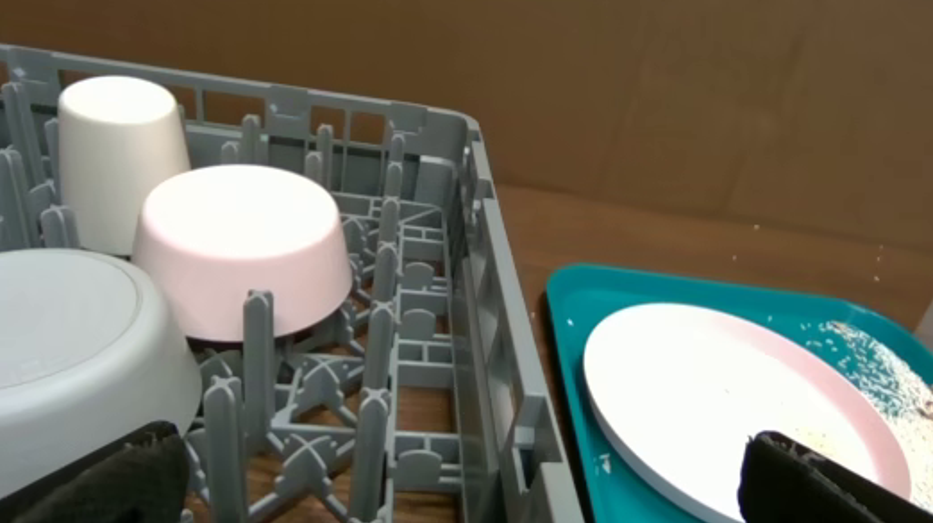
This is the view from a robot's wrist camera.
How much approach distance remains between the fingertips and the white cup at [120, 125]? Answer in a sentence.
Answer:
Depth-wise, along the approach, the white cup at [120, 125] lies in front of the fingers by 22.7cm.
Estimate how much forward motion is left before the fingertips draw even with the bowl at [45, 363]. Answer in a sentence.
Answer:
The forward distance from the fingertips along the gripper's axis to the bowl at [45, 363] is 8.7cm.
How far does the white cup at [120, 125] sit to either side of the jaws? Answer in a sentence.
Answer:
Measured sideways from the fingers, the position of the white cup at [120, 125] is 17.9cm to the left.
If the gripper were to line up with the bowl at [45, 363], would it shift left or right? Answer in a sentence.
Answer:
To grasp the bowl at [45, 363], the jaws have to slide left.
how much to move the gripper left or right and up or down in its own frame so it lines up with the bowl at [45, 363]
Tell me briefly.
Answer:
Go 14.2cm to the left and 4.9cm down.
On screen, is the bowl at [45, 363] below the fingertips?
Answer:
No.
